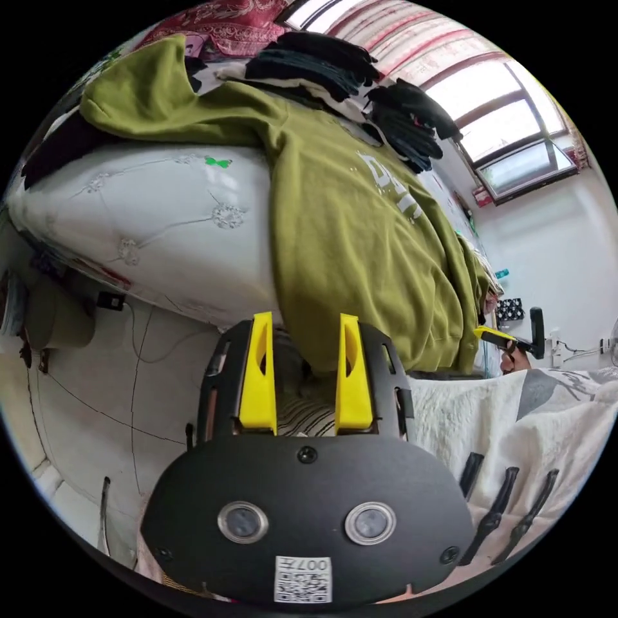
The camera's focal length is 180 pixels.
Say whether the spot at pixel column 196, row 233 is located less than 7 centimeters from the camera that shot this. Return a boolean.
False
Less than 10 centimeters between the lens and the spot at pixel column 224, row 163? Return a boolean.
False
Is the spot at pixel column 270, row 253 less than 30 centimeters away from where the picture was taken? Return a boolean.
True
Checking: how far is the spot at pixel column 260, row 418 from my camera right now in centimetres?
About 6.1 centimeters
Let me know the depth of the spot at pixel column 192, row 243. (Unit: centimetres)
About 16.9 centimeters
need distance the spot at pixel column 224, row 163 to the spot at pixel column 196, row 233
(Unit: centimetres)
About 13.7 centimeters
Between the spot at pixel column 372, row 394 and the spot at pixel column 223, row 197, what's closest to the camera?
The spot at pixel column 372, row 394
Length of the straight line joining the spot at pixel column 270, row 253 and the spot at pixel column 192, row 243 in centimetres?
About 9.4 centimeters
